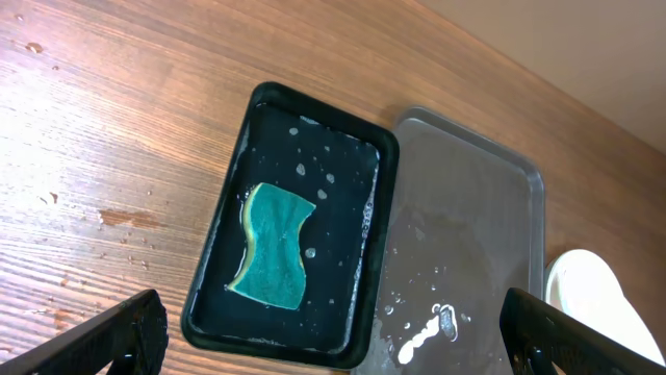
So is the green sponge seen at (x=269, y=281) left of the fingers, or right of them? It's left for the green sponge.
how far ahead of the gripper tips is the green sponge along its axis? That'd be 0.183 m.
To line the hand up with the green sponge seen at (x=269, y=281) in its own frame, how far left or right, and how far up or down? You'd move 0.062 m left and 0.153 m down.
